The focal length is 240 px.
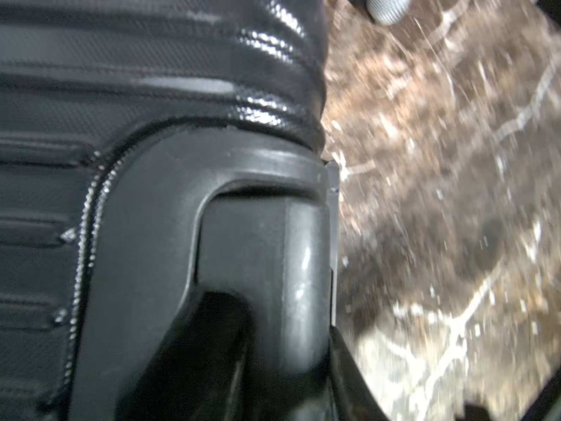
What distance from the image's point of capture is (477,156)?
12.29 inches

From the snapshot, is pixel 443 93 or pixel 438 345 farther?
pixel 443 93

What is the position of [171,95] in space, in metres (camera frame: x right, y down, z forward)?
(-0.030, -0.029, 0.064)

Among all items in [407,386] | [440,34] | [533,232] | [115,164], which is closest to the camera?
[115,164]

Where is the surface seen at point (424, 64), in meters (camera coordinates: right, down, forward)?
(0.201, -0.192, 0.324)

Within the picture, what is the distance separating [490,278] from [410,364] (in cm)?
14.3

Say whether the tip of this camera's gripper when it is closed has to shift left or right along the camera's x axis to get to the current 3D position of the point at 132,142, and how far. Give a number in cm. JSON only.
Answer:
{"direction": "left", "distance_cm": 4.2}

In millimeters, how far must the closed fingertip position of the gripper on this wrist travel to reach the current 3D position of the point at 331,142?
253

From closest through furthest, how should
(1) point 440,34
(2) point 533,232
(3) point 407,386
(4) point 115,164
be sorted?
(4) point 115,164, (3) point 407,386, (2) point 533,232, (1) point 440,34

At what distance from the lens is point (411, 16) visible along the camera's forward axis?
1.088ft

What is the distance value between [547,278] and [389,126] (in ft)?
0.880

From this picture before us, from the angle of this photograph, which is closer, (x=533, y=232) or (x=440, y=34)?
(x=533, y=232)

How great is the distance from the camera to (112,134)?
0.064 meters

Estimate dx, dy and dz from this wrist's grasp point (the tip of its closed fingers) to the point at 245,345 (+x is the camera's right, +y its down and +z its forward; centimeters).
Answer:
(-1.1, -1.1, -2.5)

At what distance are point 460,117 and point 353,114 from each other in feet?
0.492

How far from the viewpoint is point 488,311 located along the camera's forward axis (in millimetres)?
288

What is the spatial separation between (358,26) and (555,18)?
0.311 m

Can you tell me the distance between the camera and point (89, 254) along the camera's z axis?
0.224 ft

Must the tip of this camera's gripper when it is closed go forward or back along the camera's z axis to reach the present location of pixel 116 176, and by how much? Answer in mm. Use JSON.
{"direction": "back", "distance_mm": 30}

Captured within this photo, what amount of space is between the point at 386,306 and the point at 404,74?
288 mm

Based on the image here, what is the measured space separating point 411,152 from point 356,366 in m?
0.303

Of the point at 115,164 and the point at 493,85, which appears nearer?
the point at 115,164

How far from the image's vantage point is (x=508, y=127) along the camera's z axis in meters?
0.320

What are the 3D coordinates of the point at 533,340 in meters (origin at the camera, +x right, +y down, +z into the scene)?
(0.307, 0.148, 0.287)

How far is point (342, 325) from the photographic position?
27.6cm

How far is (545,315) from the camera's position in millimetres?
291

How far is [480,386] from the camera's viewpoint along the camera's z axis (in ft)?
0.909
